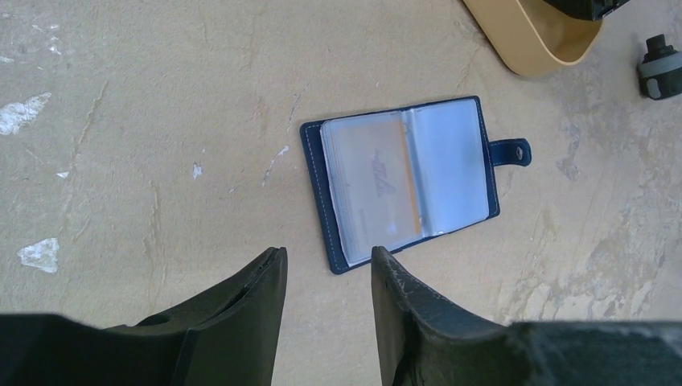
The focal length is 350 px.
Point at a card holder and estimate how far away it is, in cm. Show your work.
Location: (404, 161)
Edge pixels: (407, 107), (436, 236)
Size in the image = sqrt((436 - 407)**2 + (236 - 107)**2) = 132 px
Real size ~ 9.9 cm
Depth = focal length * real size / size in the image = 350 * 9.9 / 132 = 26.2 cm
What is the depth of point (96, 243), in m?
0.182
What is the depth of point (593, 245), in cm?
36.1
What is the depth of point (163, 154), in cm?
19.6
